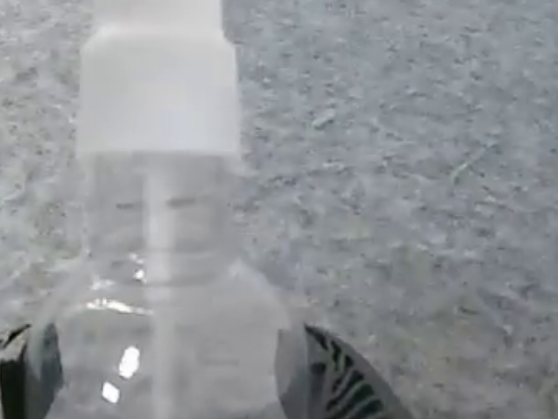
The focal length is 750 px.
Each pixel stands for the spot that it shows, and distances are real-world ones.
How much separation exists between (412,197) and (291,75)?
9.3 centimetres

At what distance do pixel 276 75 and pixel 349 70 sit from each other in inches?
1.44

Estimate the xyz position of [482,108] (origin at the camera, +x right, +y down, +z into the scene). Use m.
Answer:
(0.095, -0.048, 0.365)

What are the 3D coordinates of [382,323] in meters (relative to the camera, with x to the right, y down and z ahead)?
(0.038, 0.042, 0.285)

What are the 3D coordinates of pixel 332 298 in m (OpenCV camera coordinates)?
(0.020, 0.034, 0.291)

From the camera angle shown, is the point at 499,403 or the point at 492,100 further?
the point at 492,100

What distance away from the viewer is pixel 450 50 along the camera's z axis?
1.295 feet

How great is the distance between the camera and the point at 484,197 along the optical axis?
32.7cm

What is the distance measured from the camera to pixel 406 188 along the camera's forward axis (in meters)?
0.326

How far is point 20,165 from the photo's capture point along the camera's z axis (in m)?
0.301

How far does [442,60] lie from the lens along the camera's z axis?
1.274 feet

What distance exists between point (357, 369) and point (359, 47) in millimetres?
298

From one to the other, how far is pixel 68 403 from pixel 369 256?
19.8cm

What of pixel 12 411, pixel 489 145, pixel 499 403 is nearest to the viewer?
pixel 12 411

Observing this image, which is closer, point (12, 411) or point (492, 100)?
point (12, 411)

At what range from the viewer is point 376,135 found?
34.6cm

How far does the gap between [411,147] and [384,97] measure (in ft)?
0.113

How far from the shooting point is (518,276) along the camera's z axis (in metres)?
0.304

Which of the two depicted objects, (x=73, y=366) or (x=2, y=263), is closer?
(x=73, y=366)

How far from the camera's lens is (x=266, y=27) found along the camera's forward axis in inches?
15.77

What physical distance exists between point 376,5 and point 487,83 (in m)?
0.080

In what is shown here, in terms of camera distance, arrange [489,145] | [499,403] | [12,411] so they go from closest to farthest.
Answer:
[12,411] < [499,403] < [489,145]

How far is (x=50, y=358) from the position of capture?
4.67 inches
